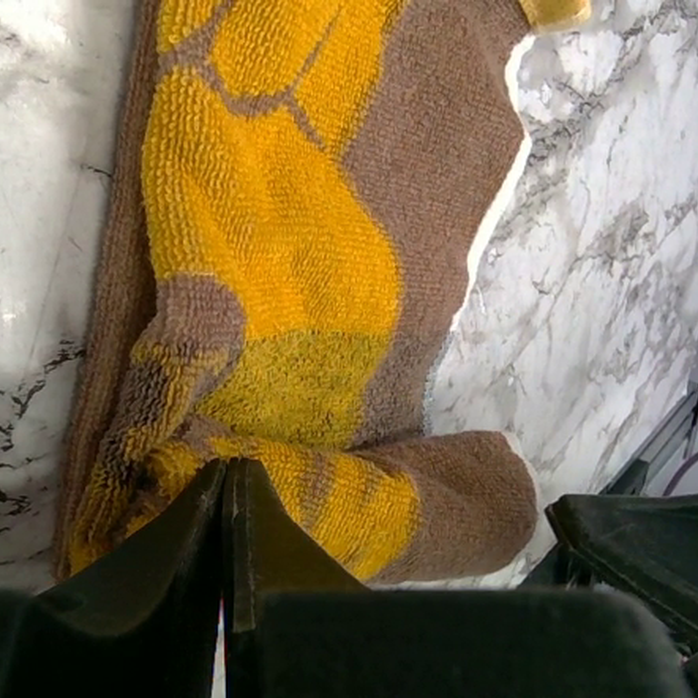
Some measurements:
Relative to the hand, does the towel @ (319, 141) fall on the left or right?
=> Right.
Would a 11 cm advance of the TCP along its approach vector fall short of the towel @ (319, 141)?
=> No.
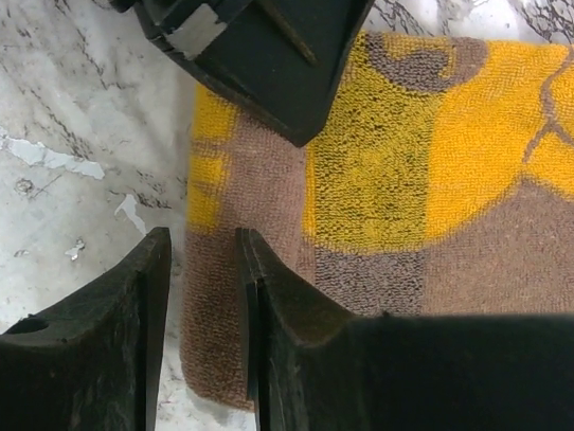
Relative to the hand, does the towel @ (469, 200) fall on the left or right?
=> Right.
Would a 1 cm advance of the TCP along its approach vector fall short of the towel @ (469, 200)?
=> Yes.
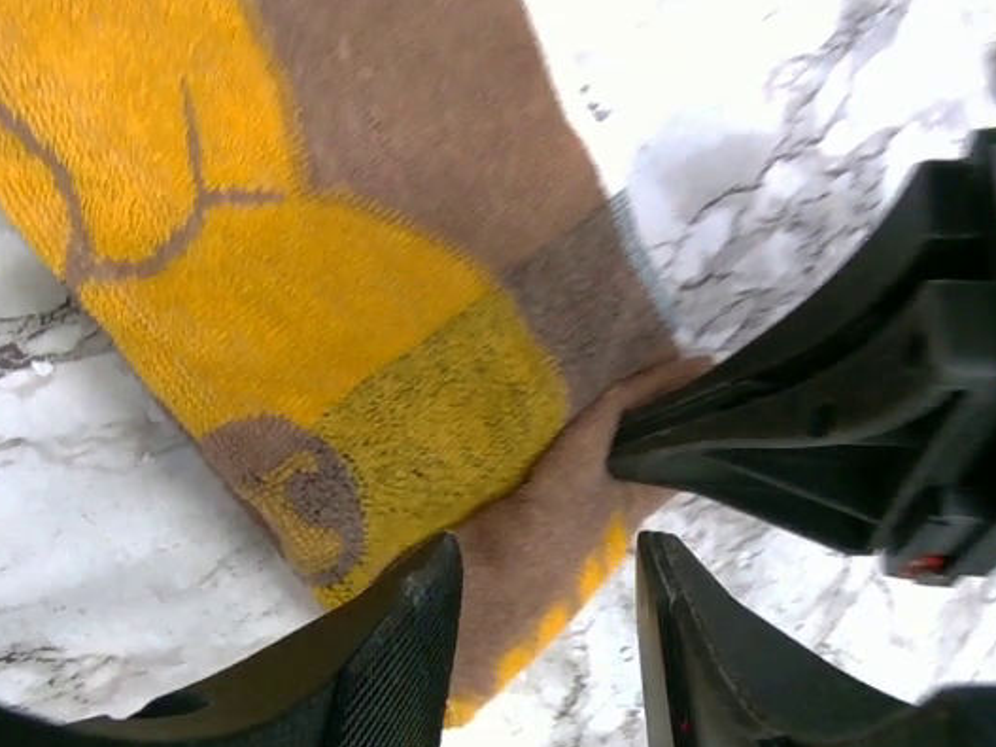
Relative to the hand, does the towel @ (276, 157) fall on the left or right?
=> Left.
Would a 10 cm advance of the TCP along its approach vector fall short of the towel @ (276, 157)?
=> No.
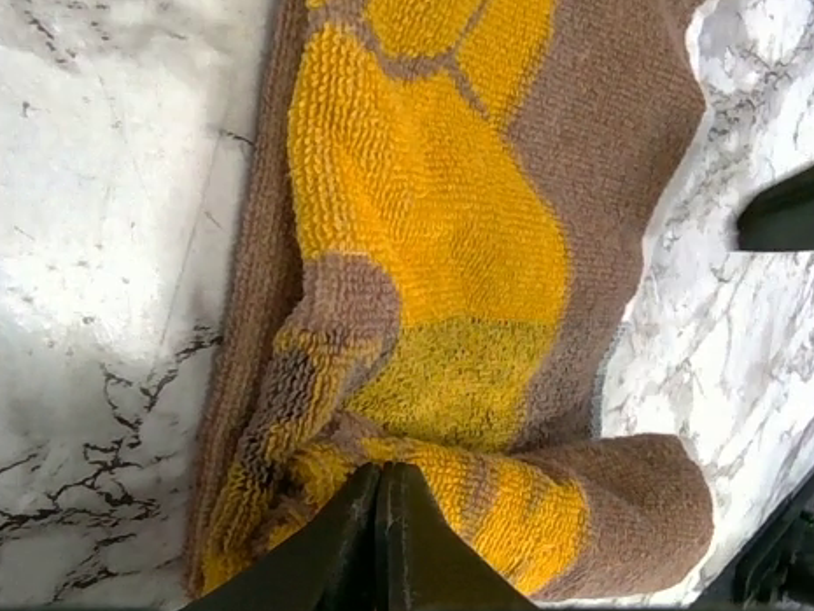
Relative to the hand, does the towel @ (484, 98) fall on the left or right?
=> Right.
Would a 4.4 cm advance of the TCP along its approach vector fall short of the towel @ (484, 98)?
=> Yes.
